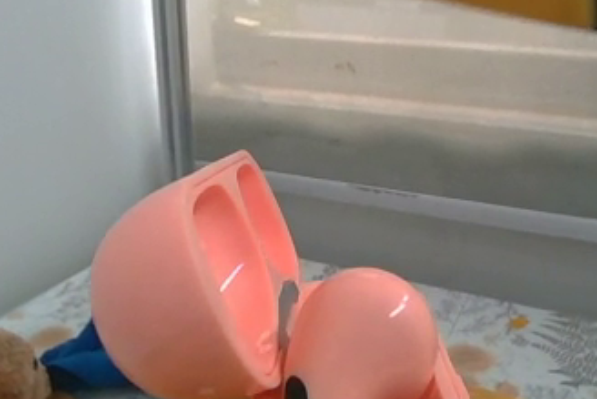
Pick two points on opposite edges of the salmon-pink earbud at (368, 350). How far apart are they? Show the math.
Physical span ≈ 1.5 cm
Edges: (286, 350), (437, 350)
Span in the image = 437 − 286 = 151 px
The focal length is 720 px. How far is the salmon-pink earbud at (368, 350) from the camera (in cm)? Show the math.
Depth = focal length × physical span / span in the image = 720 × 1.5 / 151 = 7.2 cm
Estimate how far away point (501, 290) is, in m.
0.88
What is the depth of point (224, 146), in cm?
100.1
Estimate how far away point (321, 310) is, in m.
0.07
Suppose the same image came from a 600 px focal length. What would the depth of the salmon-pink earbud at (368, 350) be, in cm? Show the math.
Depth = focal length × physical span / span in the image = 600 × 1.5 / 151 = 6.0 cm
